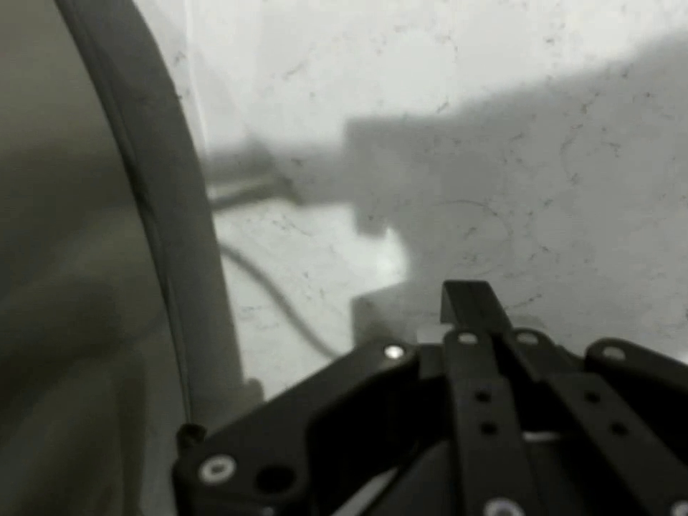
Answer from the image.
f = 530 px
### Is the spot at pixel (51, 99) more in the foreground than the spot at pixel (592, 77)?
yes

### At which pixel can you see the white worktop, and how far away, in m? (Use "can't see it" if it's out of view.)
(309, 77), 0.179 meters

